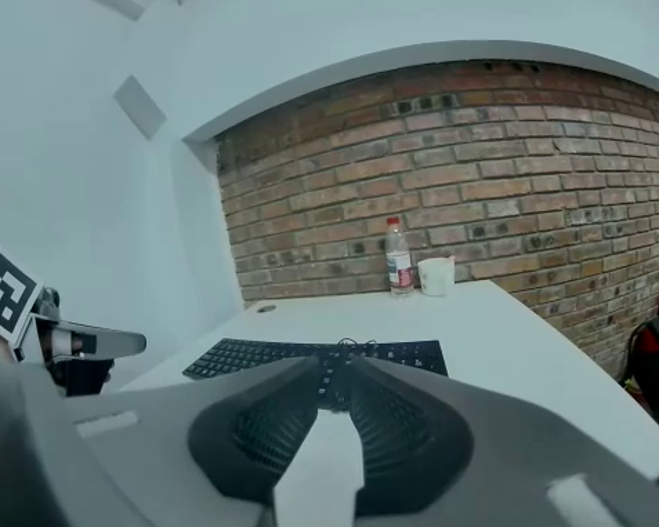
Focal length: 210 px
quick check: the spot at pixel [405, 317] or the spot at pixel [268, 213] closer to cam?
The spot at pixel [405, 317].

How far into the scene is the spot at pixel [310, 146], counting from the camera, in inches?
24.7 in.

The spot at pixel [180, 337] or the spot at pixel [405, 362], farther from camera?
The spot at pixel [180, 337].

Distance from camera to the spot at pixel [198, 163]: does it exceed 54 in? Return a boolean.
False

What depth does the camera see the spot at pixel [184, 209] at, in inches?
24.4 in.

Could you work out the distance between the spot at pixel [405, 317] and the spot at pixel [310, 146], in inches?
22.9 in.

